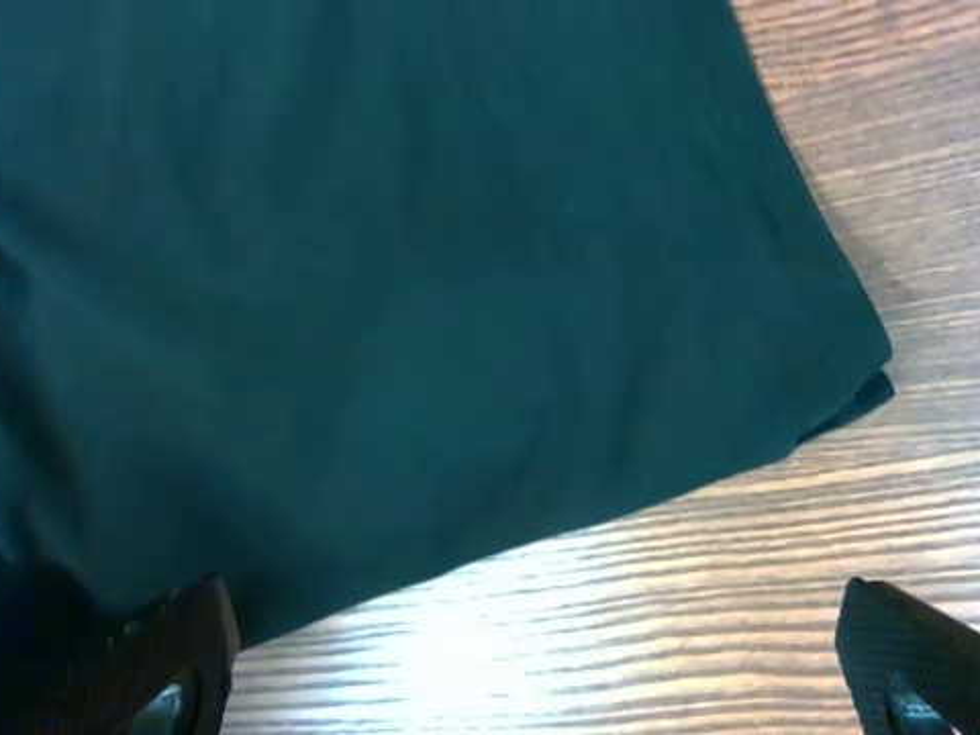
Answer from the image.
How much more must the gripper move forward for its fingers to be level with the cloth at (382, 288)? about 16.6 cm
Could you tell me how far to the left or right the cloth at (382, 288) is from the fingers? left 6.4 cm
